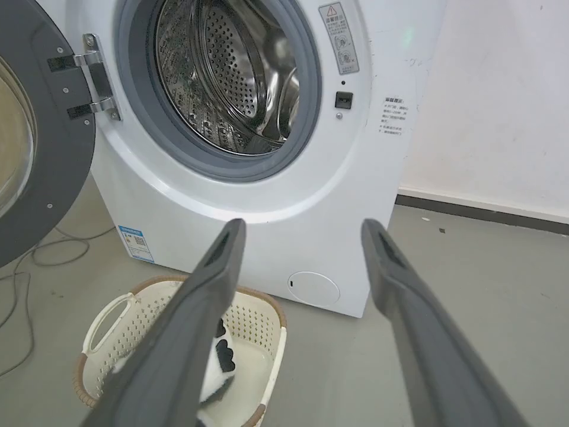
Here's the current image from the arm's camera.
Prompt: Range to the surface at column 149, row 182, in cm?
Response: 58.6 centimetres

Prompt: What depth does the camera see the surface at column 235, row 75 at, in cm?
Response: 80.8 centimetres

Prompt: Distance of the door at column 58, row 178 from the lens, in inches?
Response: 19.1 inches

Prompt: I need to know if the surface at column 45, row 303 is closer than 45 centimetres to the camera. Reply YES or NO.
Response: NO

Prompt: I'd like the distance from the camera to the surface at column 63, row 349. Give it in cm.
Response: 61.7 centimetres

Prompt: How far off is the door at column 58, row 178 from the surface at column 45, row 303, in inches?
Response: 16.3 inches

